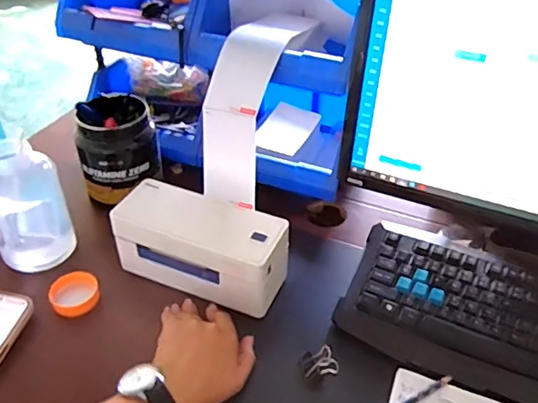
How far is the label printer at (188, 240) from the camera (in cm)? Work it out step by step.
Edges: (109, 212), (286, 276)
Actual size ~ 22.6 cm
Size in the image = sqrt((286 - 109)**2 + (276 - 212)**2) = 188 px
Focal length ~ 530 px
Depth = focal length * actual size / size in the image = 530 * 22.6 / 188 = 63.7 cm
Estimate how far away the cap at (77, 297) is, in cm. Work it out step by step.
Edges: (47, 294), (100, 294)
Actual size ~ 6.1 cm
Size in the image = 100 - 47 = 53 px
Depth = focal length * actual size / size in the image = 530 * 6.1 / 53 = 61.0 cm
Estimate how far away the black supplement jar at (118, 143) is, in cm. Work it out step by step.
Edges: (115, 94), (115, 204)
Actual size ~ 15.5 cm
Size in the image = 204 - 94 = 110 px
Depth = focal length * actual size / size in the image = 530 * 15.5 / 110 = 74.7 cm
